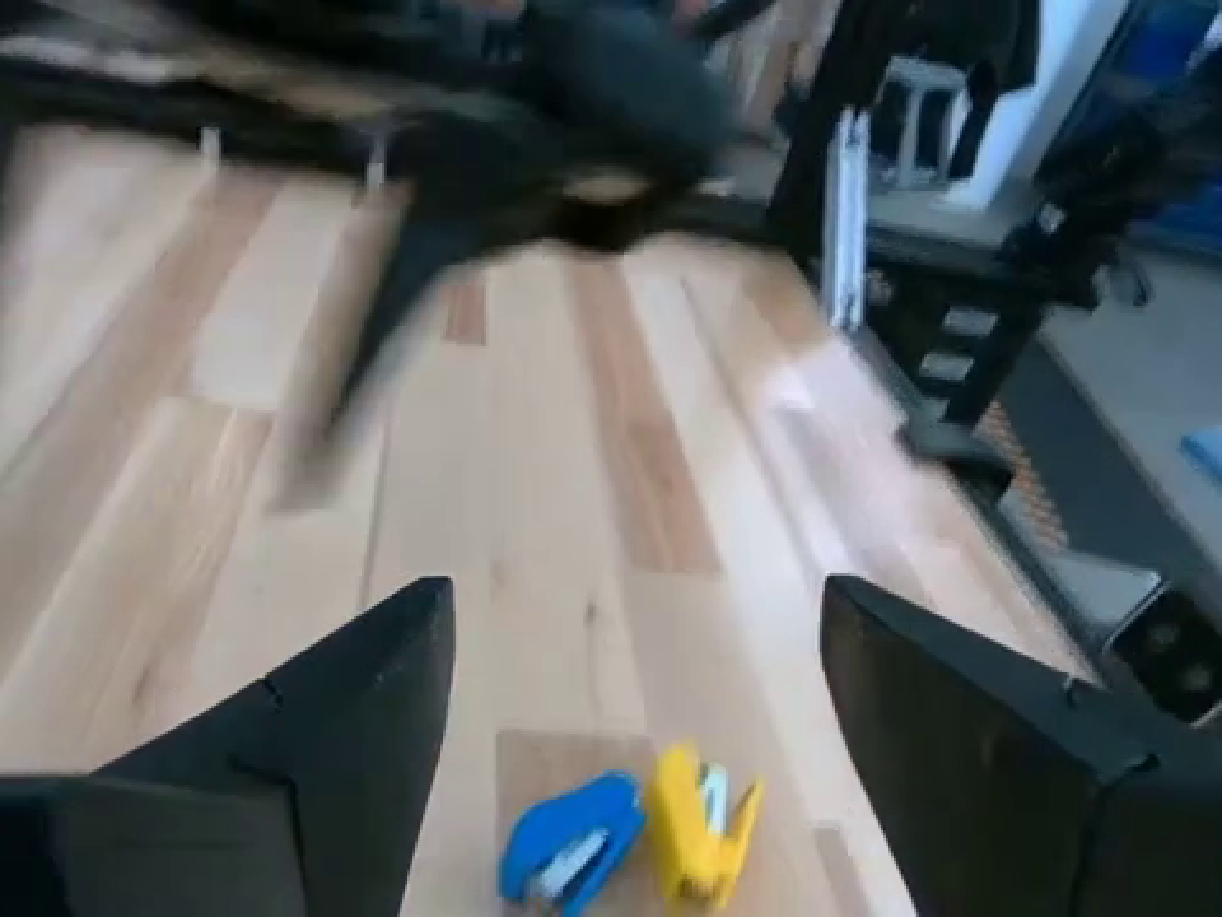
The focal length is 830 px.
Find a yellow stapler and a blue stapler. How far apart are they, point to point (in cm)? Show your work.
Yellow stapler: pixel (701, 831), depth ≈ 20.6 cm
Blue stapler: pixel (576, 831), depth ≈ 19.9 cm
Gap in the image plane ≈ 3.1 cm
Depth gap = 20.6 - 19.9 = 0.7 cm
Distance = √(gap in the image plane² + depth gap²) = √(3.1² + 0.7²) = 3.2 cm
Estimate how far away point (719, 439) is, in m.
0.393
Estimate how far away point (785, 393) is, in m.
0.447
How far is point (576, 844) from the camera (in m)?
0.197
